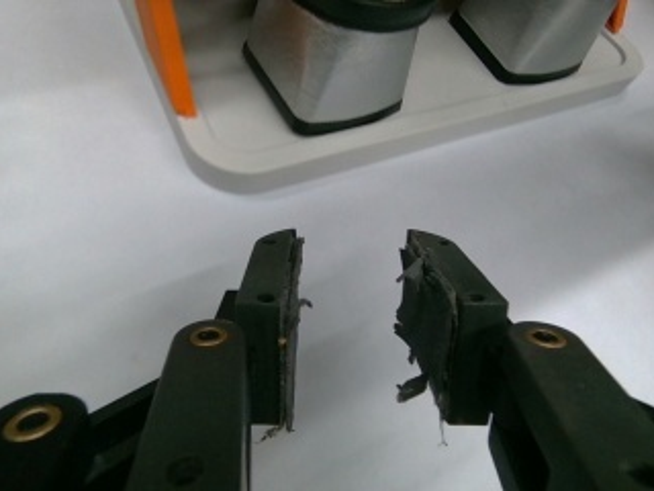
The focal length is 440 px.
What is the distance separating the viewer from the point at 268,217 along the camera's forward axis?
15.4cm

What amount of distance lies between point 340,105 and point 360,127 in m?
0.017

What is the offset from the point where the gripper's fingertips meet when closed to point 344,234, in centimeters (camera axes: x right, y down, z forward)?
(-0.1, -1.0, 4.5)

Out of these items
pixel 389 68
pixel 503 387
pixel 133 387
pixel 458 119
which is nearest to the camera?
pixel 503 387

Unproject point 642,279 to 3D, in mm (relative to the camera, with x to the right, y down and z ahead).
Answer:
(126, 13, 179)

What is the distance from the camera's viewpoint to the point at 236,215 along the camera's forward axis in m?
0.152

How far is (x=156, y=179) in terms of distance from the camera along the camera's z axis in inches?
5.97

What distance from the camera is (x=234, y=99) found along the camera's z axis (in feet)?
0.542

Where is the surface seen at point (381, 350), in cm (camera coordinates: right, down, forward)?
(1.7, 3.3, 14.0)

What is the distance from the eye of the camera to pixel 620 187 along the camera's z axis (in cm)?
20.4

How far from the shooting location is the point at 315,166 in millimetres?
162

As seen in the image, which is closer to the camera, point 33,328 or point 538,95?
point 33,328

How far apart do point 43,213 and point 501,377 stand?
13.7 cm

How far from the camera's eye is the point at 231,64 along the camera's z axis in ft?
0.571

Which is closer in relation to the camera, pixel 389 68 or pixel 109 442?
pixel 109 442

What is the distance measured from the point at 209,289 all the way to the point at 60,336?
43 millimetres

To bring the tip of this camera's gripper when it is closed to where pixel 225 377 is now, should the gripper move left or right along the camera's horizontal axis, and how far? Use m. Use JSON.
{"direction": "left", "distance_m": 0.021}

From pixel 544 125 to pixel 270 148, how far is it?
0.455 ft

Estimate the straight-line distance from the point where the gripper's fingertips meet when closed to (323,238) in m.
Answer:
0.044

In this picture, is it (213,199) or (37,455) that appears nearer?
(37,455)

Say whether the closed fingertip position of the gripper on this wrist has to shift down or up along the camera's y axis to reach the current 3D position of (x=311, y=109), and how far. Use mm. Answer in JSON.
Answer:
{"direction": "up", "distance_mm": 54}

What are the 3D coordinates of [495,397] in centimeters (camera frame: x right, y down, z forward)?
(2.9, 2.6, 7.7)

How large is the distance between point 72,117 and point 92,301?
0.240 ft

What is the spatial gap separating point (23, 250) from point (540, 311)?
17.2cm

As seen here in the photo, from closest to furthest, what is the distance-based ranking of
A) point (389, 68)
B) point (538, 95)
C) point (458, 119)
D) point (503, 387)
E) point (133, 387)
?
1. point (503, 387)
2. point (133, 387)
3. point (389, 68)
4. point (458, 119)
5. point (538, 95)

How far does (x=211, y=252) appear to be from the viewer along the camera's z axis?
0.468 feet

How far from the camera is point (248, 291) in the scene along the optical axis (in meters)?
0.077
